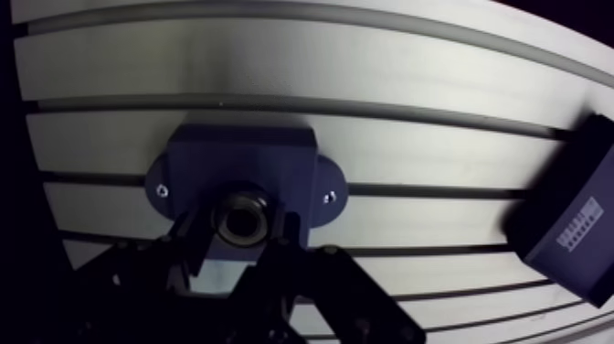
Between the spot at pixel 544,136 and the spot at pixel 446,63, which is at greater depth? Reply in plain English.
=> Of the spot at pixel 544,136 and the spot at pixel 446,63, the more remote from the camera is the spot at pixel 544,136.
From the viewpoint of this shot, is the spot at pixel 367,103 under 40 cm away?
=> yes
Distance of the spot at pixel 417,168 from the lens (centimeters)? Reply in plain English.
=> The depth at the spot at pixel 417,168 is 20.7 cm.
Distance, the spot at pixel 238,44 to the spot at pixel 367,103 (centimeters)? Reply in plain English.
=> The direct distance between the spot at pixel 238,44 and the spot at pixel 367,103 works out to 7.8 cm.
